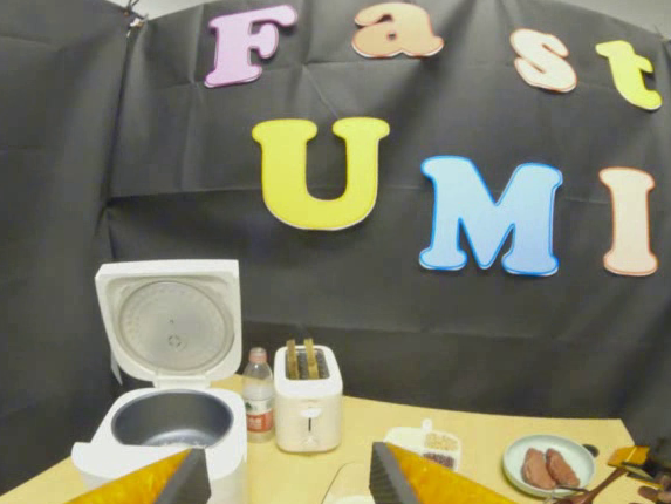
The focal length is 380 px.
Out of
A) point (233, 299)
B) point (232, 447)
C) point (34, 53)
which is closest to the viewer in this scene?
point (232, 447)

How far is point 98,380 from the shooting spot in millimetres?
1051

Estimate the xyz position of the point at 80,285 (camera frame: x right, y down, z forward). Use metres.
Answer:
(-0.834, 0.104, 1.017)

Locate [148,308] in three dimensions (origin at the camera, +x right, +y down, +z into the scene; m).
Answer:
(-0.354, 0.117, 0.637)

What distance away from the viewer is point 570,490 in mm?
465

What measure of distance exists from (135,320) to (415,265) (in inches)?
27.86

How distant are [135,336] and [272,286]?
0.479 m

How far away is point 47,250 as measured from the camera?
2.949ft

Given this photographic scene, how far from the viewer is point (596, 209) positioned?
84.1 centimetres

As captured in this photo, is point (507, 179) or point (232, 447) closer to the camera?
point (232, 447)

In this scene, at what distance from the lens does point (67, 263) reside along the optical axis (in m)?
0.970

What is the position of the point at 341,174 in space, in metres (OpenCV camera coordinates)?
(0.020, -0.244, 1.010)

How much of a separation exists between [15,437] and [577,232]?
178.3 cm

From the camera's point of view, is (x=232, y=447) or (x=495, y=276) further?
(x=495, y=276)

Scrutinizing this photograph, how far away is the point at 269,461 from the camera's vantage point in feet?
2.205

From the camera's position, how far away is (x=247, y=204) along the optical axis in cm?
106.7

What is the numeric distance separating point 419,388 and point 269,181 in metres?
0.815

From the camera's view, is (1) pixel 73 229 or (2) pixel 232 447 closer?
(2) pixel 232 447

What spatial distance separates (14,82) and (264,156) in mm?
864

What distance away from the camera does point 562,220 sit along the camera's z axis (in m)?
0.877

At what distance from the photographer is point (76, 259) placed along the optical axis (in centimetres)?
100.6

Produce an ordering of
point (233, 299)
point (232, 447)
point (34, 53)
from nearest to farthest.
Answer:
1. point (232, 447)
2. point (233, 299)
3. point (34, 53)

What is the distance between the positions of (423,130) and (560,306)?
655mm
